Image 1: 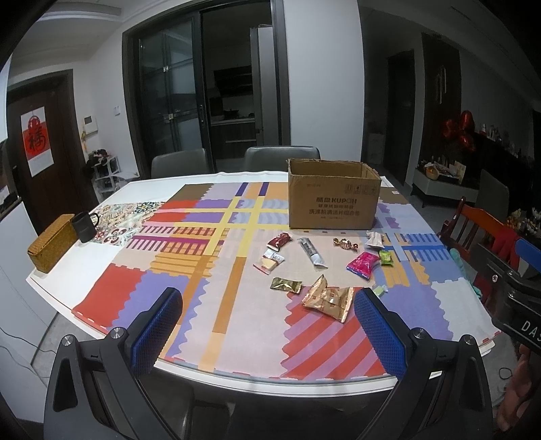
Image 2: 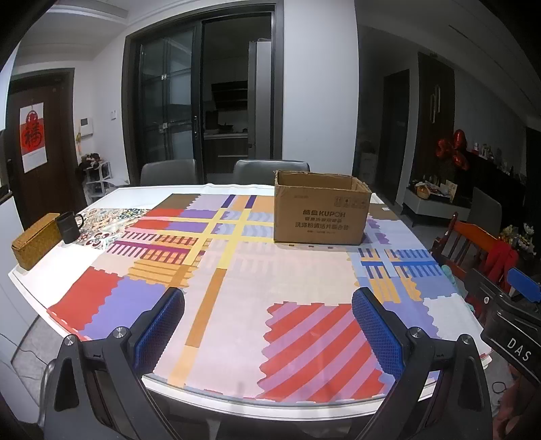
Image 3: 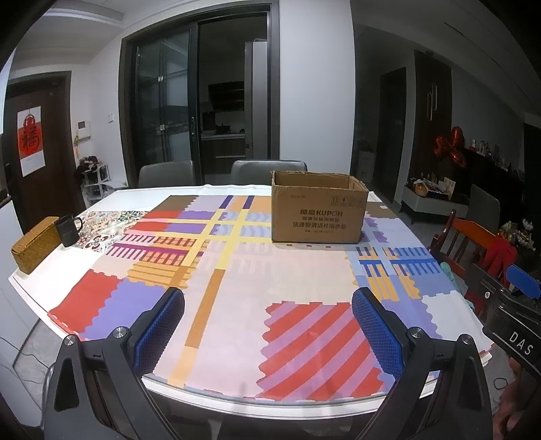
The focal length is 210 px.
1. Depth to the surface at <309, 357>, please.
10.4 inches.
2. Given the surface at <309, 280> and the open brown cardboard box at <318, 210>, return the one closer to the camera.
The surface at <309, 280>.
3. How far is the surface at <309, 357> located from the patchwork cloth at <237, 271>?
9.4 inches.
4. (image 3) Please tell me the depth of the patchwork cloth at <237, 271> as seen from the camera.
17.2 inches.
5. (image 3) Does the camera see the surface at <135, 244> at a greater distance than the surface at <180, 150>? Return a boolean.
False
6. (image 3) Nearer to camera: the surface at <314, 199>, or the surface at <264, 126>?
The surface at <314, 199>.
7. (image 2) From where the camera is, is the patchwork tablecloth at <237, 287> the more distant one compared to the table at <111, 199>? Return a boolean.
False
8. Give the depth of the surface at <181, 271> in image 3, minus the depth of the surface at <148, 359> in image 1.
14.5 inches.
